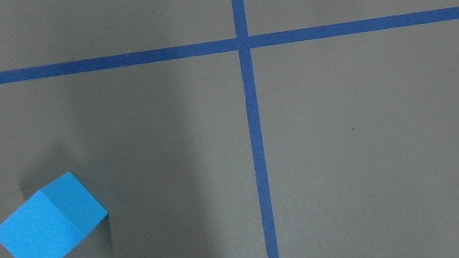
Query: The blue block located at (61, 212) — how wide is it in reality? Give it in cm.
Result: roughly 4.6 cm
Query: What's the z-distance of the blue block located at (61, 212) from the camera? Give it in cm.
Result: roughly 30.1 cm
